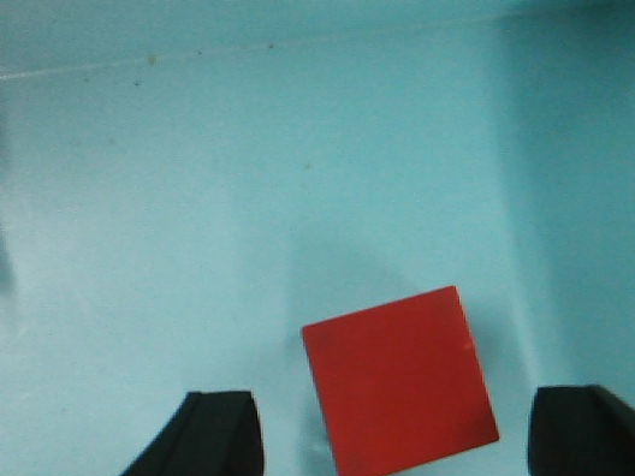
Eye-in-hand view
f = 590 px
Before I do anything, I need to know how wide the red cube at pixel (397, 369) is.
~3.6 cm
